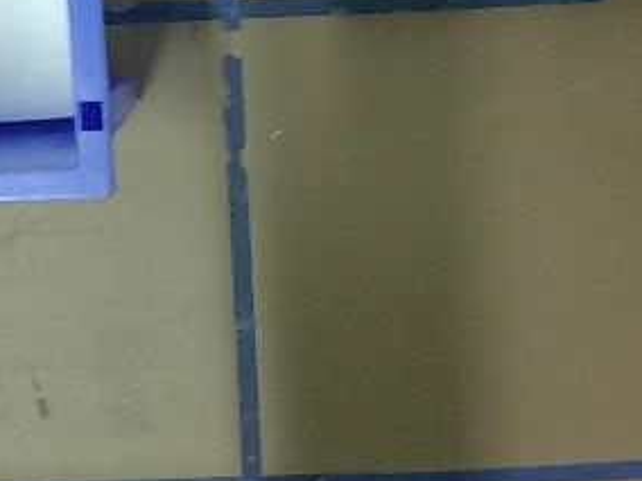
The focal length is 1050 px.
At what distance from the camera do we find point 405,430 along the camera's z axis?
537 millimetres

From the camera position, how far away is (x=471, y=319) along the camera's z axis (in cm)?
52.8

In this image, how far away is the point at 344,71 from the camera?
1.626 ft

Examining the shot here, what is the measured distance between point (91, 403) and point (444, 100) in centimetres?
22.8

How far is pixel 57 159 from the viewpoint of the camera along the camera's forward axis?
0.383 m

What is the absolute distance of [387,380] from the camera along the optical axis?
531 mm

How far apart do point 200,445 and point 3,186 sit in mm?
218

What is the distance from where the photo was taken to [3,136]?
1.474 ft

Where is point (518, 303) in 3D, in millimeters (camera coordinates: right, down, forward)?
(95, 30, 528)

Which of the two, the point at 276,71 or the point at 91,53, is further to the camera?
the point at 276,71

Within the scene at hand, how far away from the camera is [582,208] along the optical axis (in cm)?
52.1

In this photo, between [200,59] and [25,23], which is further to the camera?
[200,59]

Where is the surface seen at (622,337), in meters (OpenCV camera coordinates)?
(0.146, 0.046, 0.536)

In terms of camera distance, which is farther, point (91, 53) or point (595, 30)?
point (595, 30)

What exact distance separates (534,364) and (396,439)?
77 mm

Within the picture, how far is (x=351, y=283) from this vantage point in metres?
0.519

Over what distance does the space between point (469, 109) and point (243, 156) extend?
0.110 metres

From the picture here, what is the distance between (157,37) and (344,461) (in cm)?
23.0

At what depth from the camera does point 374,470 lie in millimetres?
540

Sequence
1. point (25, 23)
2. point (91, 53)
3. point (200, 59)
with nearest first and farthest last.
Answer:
point (91, 53) → point (25, 23) → point (200, 59)

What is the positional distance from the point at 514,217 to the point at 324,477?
0.525ft

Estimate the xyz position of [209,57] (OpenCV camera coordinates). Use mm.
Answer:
(-53, -87, 488)

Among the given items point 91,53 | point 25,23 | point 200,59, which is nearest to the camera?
point 91,53
